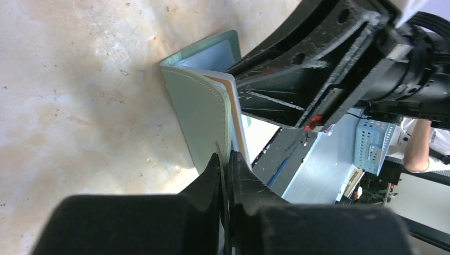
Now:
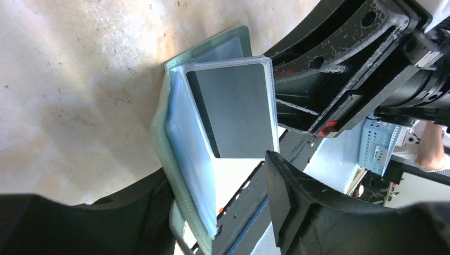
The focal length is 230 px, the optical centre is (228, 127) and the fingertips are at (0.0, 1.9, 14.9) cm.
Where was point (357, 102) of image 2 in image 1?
[339, 96]
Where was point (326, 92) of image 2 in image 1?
[310, 87]
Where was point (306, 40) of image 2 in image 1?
[289, 38]
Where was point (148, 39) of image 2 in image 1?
[139, 42]
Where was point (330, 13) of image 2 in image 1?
[310, 12]
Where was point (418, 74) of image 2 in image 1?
[395, 68]
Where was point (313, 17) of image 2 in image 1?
[295, 16]
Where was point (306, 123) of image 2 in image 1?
[293, 118]
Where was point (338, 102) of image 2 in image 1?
[321, 97]
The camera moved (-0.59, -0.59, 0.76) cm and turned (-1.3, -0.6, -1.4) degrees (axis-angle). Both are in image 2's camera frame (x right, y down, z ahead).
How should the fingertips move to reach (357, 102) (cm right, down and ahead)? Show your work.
Same point in image 1: (339, 96)
Lens distortion: small
With the camera's turn undone = (339, 96) rotated by (1.3, 0.6, 1.4) degrees = (343, 93)
Parallax in x = 343 − 357 = -14 px
Pixels from centre = 343 − 228 = 115 px
Depth = (focal length × move right − pixels from centre × move ahead) / parallax = (230 × (-0.59) − 115 × 0.76) / (-14) = (-135.7 − 87.4) / (-14) = -223.1 / (-14) = 15.9 cm
Right of the camera = (x − centre x) × depth / focal length = (357 − 228) × 15.9 / 230 = 8.9 cm
Down from the camera = (y − centre y) × depth / focal length = (102 − 127) × 15.9 / 230 = -1.7 cm
Offset = (right, down, depth) − fingertips = (8.9, -1.7, 15.9) − (0.0, 1.9, 14.9) = (8.9, -3.6, 1.0) cm
If I closed now, would that point be between the fingertips? no
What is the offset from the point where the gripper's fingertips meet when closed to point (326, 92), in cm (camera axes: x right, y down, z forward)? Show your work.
Same point in image 1: (310, 87)
Lens distortion: small
With the camera's turn undone = (310, 87) rotated by (1.3, 0.6, 1.4) degrees = (314, 84)
Parallax in x = 314 − 326 = -12 px
Pixels from centre = 314 − 228 = 86 px
Depth = (focal length × move right − pixels from centre × move ahead) / parallax = (230 × (-0.59) − 86 × 0.76) / (-12) = (-135.7 − 65.36) / (-12) = -201.06 / (-12) = 16.8 cm
Right of the camera = (x − centre x) × depth / focal length = (326 − 228) × 16.8 / 230 = 7.2 cm
Down from the camera = (y − centre y) × depth / focal length = (92 − 127) × 16.8 / 230 = -2.6 cm
Offset = (right, down, depth) − fingertips = (7.2, -2.6, 16.8) − (0.0, 1.9, 14.9) = (7.2, -4.5, 1.9) cm
If I closed now, would that point be between the fingertips? no
